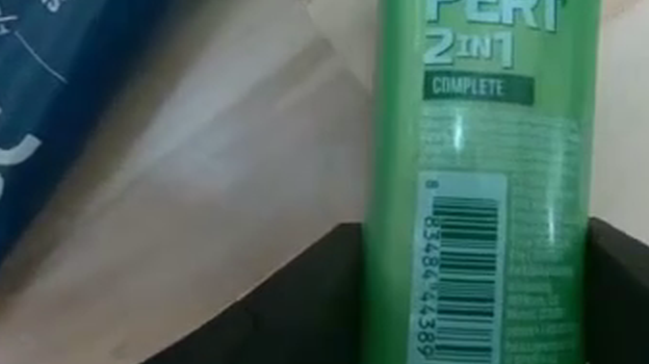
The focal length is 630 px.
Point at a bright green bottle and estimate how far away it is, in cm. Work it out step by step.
Position in the image: (480, 143)
Edge pixels: (377, 136), (592, 144)
Apparent span = sqrt((592 - 377)**2 + (144 - 136)**2) = 215 px
Real span ~ 3.0 cm
Depth = focal length * real span / apparent span = 630 * 3.0 / 215 = 8.8 cm
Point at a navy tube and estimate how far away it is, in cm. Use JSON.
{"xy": [24, 66], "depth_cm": 8.5}
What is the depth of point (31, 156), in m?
0.088
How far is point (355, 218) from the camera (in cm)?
10.6
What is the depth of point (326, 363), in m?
0.076
